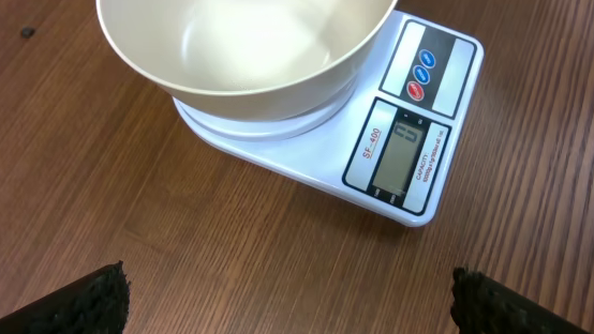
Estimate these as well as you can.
The real-world distance between the spot at pixel (97,225) and the spot at pixel (117,92) is approximately 11.2 cm.
The spot at pixel (117,92) is at a depth of 29.0 cm.
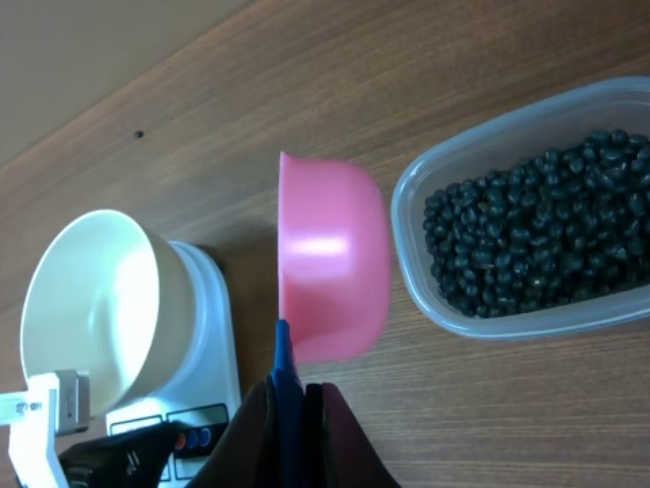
The real-world distance between the spot at pixel (85,82) and the spot at pixel (61,411) is approximately 43.6 cm.
The spot at pixel (478,33) is at a depth of 35.4 cm.
